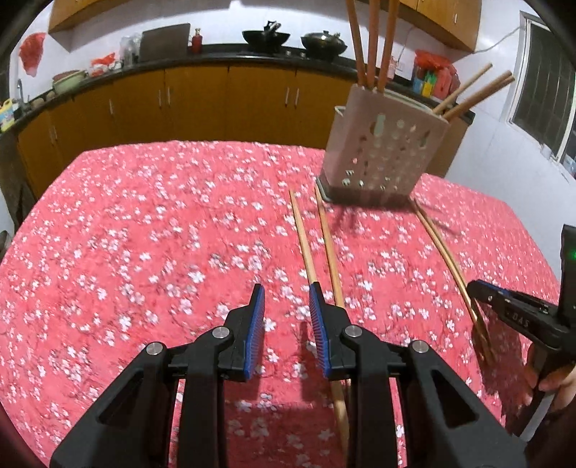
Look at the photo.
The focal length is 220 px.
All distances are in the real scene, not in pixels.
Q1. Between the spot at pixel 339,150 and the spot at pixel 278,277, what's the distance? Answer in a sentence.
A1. I'd say 0.146m.

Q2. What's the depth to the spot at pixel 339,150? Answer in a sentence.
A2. The camera is 0.223m from the spot at pixel 339,150.

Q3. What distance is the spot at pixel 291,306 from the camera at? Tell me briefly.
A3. Approximately 0.167m.

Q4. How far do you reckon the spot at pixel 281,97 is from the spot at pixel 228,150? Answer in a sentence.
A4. They're about 1.044m apart.

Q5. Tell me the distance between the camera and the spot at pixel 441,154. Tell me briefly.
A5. Roughly 1.505m from the viewpoint.

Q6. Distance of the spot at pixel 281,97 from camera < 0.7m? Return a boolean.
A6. False

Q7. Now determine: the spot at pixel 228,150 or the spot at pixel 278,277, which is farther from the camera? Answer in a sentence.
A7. My answer is the spot at pixel 228,150.

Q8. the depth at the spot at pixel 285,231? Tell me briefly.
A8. Around 0.223m.

